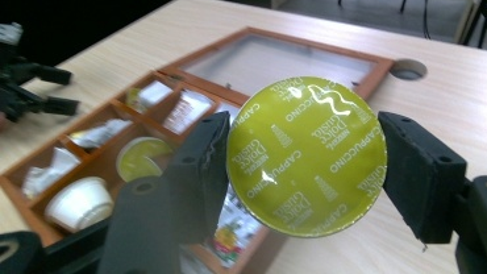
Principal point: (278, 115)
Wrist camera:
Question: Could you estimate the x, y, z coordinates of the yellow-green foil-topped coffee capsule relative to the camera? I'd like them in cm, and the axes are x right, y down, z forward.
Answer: (0.8, 1.2, 8.4)

